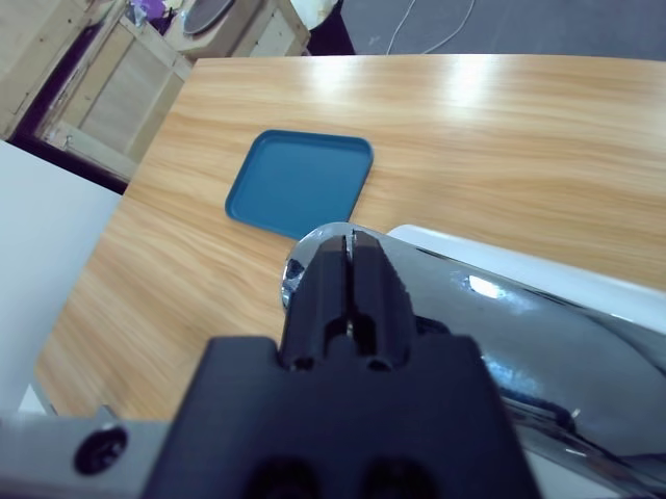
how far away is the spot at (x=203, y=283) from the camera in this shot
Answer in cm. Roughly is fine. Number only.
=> 49
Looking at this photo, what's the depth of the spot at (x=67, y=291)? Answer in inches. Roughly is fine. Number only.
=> 27
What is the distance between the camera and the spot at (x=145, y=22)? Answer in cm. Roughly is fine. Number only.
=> 81
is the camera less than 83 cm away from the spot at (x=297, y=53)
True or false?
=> False
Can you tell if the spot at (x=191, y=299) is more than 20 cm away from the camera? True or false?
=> True
